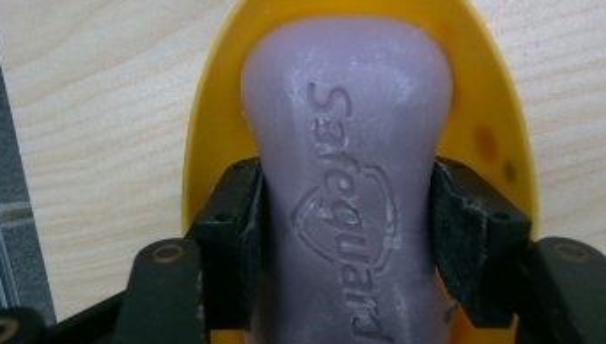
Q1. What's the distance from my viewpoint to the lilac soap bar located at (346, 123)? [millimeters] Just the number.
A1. 75

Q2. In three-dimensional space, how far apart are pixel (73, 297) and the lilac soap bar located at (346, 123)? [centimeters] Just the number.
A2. 14.4

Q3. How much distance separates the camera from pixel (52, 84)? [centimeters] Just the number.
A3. 15.4

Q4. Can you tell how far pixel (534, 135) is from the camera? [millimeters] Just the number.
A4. 131

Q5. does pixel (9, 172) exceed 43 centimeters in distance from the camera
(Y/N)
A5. Y

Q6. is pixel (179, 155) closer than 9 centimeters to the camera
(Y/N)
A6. N

